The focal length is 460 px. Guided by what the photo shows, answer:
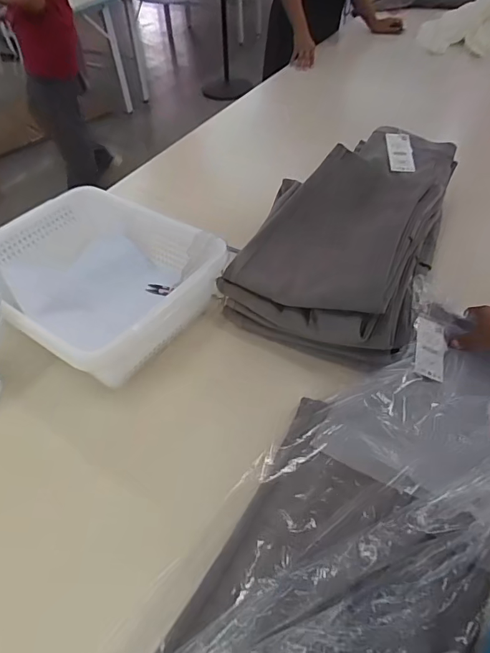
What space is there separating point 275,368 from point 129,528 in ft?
1.12

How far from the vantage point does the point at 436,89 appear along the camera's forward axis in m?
1.52

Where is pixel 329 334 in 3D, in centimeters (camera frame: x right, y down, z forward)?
(13.9, 1.4, 75.0)

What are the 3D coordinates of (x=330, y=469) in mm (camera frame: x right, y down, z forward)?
(124, 208, 662)

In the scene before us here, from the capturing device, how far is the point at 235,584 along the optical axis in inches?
22.08

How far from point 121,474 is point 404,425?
0.44 meters

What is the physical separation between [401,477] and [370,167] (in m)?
0.62

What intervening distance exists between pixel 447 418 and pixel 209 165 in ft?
3.47

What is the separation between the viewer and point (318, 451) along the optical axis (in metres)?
0.66

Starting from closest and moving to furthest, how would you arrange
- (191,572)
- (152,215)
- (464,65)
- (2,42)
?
(191,572), (152,215), (464,65), (2,42)

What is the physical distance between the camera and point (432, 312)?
2.541ft

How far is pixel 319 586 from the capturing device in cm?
53.0

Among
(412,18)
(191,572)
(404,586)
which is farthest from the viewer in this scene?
(412,18)

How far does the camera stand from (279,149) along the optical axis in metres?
1.50

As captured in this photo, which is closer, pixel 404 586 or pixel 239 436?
pixel 404 586

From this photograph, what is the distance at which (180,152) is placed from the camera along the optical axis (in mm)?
1332

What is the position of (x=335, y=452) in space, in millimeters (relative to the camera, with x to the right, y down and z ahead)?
(131, 182, 660)

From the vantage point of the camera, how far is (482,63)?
1.41 m

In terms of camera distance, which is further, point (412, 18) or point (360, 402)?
point (412, 18)

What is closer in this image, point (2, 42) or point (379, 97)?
point (379, 97)

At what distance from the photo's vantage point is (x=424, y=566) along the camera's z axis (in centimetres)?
54.1

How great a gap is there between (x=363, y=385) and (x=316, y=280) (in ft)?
0.64

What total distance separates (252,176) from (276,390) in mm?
948
